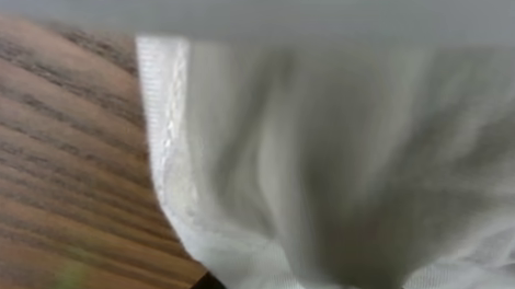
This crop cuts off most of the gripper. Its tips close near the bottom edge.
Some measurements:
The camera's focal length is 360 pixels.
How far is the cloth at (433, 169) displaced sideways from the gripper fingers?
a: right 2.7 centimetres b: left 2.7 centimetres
a: right 2.7 centimetres
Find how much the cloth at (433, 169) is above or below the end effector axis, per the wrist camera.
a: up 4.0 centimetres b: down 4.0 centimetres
a: up 4.0 centimetres
